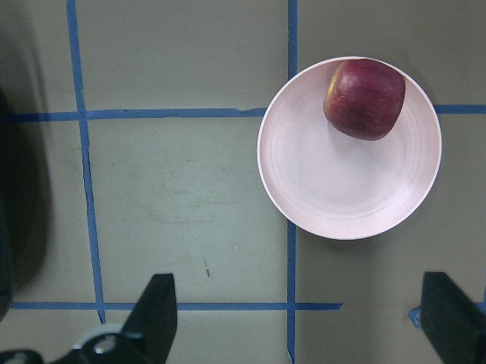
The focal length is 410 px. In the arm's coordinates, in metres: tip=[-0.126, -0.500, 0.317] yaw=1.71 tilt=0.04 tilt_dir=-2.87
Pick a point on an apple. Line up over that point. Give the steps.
Apple: pixel (364, 96)
Going straight down, the gripper lands at: (285, 171)
Error right in the picture ≈ 0.073 m
Error up in the picture ≈ 0.080 m
Picture right, in the arm's axes = (cos(yaw), sin(yaw)) = (cos(1.71), sin(1.71)) = (-0.139, 0.990)
Picture up, in the arm's axes = (-sin(yaw), cos(yaw)) = (-0.990, -0.139)
Move = error right * picture right + error up * picture up = 0.073 * (-0.139, 0.990) + 0.080 * (-0.990, -0.139) = (-0.089, 0.061) m
New position = tip + move = (-0.126, -0.500) + (-0.089, 0.061) = (-0.215, -0.439) m
Distance to move = sqrt((-0.089)^2 + 0.061^2) = 0.108 m
Lined up before moving (within 0.02 m)? 0.108 >= 0.02, so no
